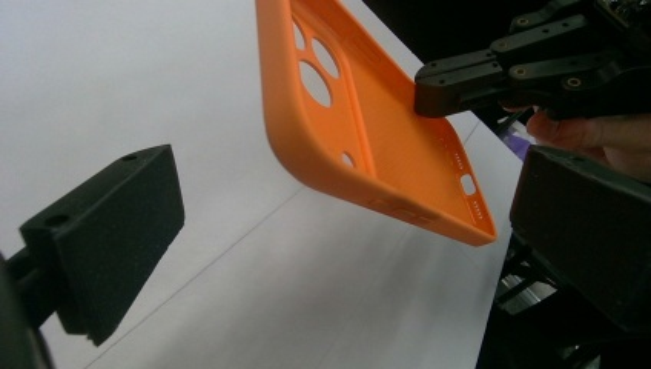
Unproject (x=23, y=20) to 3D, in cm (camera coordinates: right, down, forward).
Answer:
(-20.2, -11.0, 22.3)

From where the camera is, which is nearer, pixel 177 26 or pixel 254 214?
pixel 254 214

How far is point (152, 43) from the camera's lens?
0.876 ft

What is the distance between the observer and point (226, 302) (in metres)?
0.199

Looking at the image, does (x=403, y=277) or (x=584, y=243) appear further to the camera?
(x=403, y=277)

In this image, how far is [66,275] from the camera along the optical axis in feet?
0.175

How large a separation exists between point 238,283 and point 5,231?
4.71 inches

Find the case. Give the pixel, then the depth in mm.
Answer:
(384, 146), 131 mm

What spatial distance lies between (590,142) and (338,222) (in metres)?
0.170

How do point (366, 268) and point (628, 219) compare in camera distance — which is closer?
point (628, 219)

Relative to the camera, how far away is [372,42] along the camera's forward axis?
13.6cm

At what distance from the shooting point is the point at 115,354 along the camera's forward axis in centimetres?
16.2

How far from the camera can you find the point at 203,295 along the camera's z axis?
19.4cm

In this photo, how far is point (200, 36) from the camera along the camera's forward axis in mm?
298

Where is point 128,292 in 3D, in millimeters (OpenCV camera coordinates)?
(-41, 22, 68)

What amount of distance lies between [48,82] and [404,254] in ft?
0.943

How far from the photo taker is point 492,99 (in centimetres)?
16.5

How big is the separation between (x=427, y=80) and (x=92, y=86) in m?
0.217
